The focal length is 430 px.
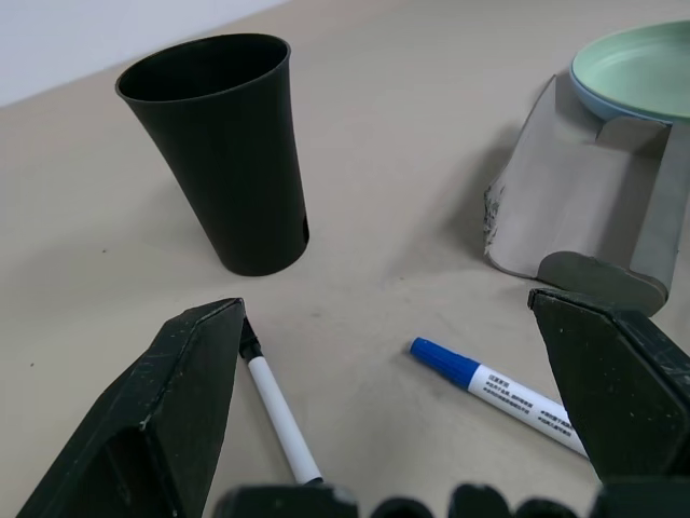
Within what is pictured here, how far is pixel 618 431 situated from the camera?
2.85 inches

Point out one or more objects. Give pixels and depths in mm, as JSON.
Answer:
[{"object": "black cap", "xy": [250, 344], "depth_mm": 187}, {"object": "black cup", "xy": [225, 146], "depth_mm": 170}, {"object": "blue cap", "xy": [444, 362], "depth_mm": 171}]

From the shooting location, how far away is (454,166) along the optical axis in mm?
278

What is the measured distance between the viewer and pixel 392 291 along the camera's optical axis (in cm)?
21.0

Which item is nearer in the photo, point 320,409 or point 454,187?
point 320,409

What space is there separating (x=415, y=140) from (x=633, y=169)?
0.137 meters

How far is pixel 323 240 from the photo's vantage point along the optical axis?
24.3 centimetres

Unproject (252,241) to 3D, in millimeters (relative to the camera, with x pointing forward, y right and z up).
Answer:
(210, -45, 10)

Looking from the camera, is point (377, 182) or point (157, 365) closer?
point (157, 365)

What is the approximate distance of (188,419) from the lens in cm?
6.8

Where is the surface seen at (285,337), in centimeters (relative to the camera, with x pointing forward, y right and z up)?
(19.8, -2.8, -3.5)

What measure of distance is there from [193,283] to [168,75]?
0.343ft

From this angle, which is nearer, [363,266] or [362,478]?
[362,478]

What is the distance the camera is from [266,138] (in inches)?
7.01

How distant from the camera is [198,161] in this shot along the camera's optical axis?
0.572 ft

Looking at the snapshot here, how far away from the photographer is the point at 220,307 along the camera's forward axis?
0.305 feet

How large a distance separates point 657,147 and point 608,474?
245 mm

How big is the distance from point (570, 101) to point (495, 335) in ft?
0.751
